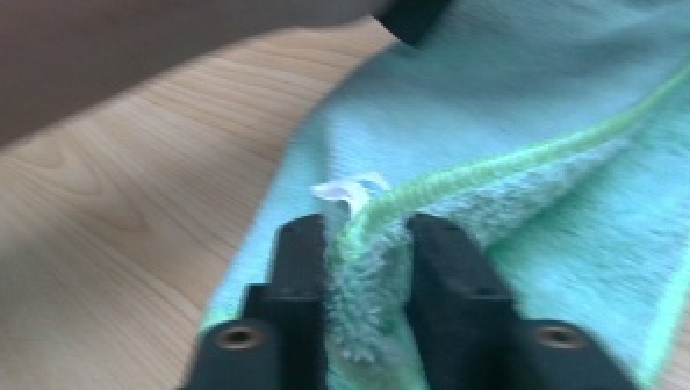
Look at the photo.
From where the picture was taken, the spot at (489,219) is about 0.13 m away.
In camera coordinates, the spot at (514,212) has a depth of 0.14 m.
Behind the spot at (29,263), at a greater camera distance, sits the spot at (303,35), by 0.08 m.
